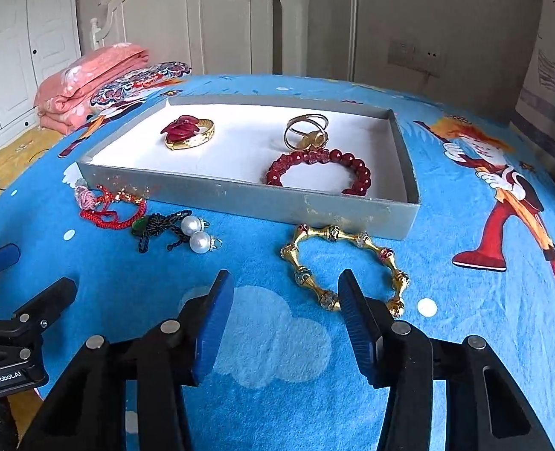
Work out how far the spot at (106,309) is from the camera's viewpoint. 131 mm
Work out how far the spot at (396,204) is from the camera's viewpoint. 142 mm
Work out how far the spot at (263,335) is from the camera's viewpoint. 125 mm
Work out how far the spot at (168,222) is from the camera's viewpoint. 170 mm
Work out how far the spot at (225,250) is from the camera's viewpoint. 165 mm
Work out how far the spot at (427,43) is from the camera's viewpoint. 532 mm
